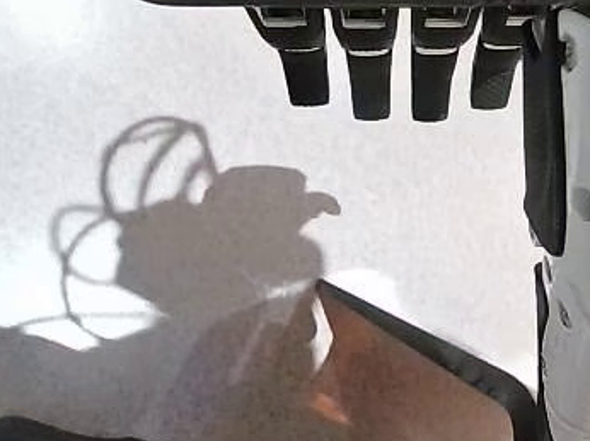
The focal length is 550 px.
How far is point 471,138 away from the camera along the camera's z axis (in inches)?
22.51

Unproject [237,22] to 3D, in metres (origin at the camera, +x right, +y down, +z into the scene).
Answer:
(-0.054, -0.188, 0.529)

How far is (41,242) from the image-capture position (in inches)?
18.56

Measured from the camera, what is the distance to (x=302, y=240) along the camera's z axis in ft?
1.69

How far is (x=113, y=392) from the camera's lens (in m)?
0.47

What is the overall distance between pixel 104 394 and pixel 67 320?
6.1 cm

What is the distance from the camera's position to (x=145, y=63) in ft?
1.66

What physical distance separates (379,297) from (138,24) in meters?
0.33

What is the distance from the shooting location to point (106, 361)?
0.47m

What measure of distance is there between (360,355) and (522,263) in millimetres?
201

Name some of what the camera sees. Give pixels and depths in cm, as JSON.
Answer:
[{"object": "brown box", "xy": [420, 428], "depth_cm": 51.3}]

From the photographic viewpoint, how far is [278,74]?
1.741ft

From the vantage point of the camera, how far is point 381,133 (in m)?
0.55

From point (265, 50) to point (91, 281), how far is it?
24.7 cm

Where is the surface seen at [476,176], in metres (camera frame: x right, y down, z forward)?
(0.192, -0.046, 0.567)
